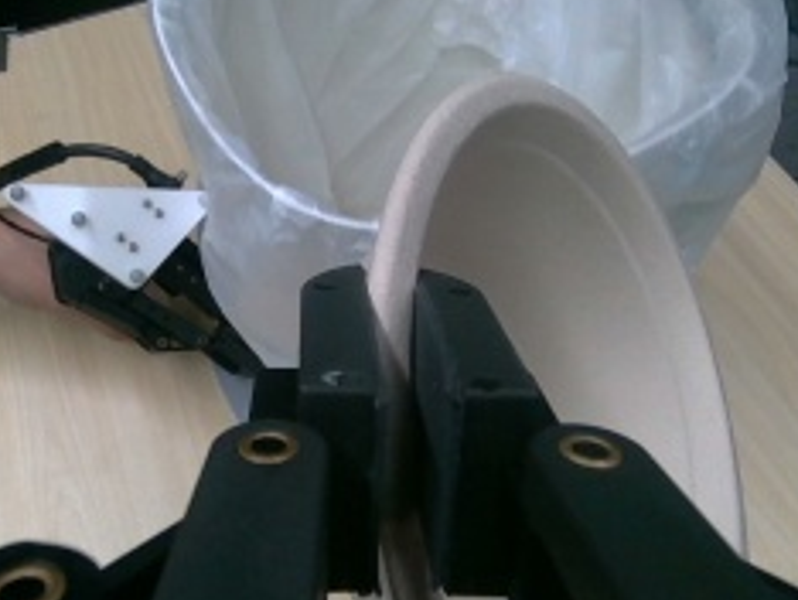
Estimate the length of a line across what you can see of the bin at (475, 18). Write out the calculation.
Actual span ≈ 21.4 cm
Edges: (187, 145), (784, 0)
Apparent span = √((784 - 187)² + (145 - 0)²) = 614 px
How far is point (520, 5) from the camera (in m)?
0.35
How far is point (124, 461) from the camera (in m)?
0.43
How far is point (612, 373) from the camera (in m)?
0.20
